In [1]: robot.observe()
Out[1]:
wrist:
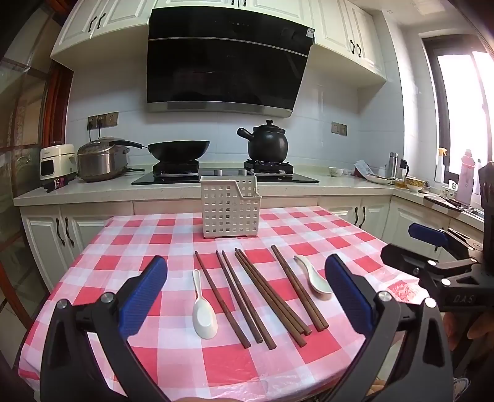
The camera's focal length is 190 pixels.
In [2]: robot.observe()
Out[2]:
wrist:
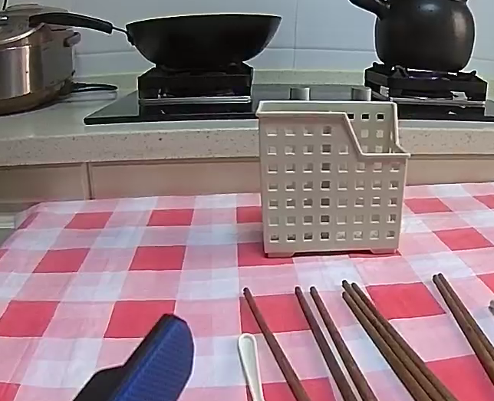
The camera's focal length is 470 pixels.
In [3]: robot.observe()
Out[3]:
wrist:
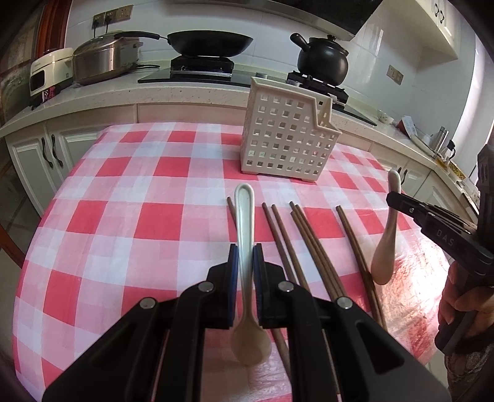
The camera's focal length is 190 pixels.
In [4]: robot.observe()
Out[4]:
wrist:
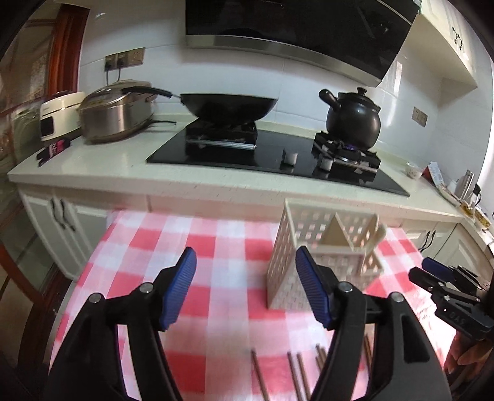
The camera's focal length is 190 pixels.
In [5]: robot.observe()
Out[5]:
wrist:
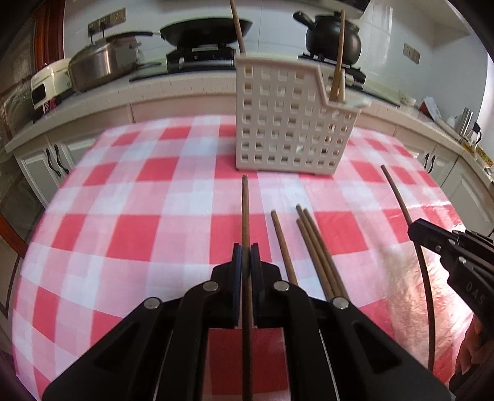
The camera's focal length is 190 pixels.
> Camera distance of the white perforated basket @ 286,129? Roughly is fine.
approx. 203 millimetres
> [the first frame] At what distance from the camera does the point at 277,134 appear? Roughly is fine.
approx. 886 millimetres
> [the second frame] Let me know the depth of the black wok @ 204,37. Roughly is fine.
approx. 789 millimetres
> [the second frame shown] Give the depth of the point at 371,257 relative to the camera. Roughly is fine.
approx. 464 millimetres
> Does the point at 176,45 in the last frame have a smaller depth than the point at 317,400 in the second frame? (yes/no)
no
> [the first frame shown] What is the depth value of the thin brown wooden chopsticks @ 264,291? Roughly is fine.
approx. 282 millimetres
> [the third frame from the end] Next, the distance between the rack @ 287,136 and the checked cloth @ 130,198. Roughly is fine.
approx. 240 millimetres
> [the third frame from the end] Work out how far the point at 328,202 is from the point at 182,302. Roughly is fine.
approx. 289 millimetres
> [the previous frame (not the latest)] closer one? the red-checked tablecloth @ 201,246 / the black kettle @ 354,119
the red-checked tablecloth
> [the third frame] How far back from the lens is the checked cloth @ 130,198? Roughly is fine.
approx. 227 millimetres
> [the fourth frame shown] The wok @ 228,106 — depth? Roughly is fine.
approx. 454 millimetres
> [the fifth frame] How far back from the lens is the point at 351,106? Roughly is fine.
approx. 176 millimetres
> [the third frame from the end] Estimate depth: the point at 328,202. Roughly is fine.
approx. 299 millimetres
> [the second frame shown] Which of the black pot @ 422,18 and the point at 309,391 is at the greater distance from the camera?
the black pot @ 422,18
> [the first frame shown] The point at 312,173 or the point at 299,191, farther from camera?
the point at 312,173
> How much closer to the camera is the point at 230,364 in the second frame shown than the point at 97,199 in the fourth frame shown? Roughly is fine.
62 millimetres
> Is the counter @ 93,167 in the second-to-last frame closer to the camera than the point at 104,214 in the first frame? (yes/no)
yes
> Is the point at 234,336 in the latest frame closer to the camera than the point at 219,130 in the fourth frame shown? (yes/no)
yes
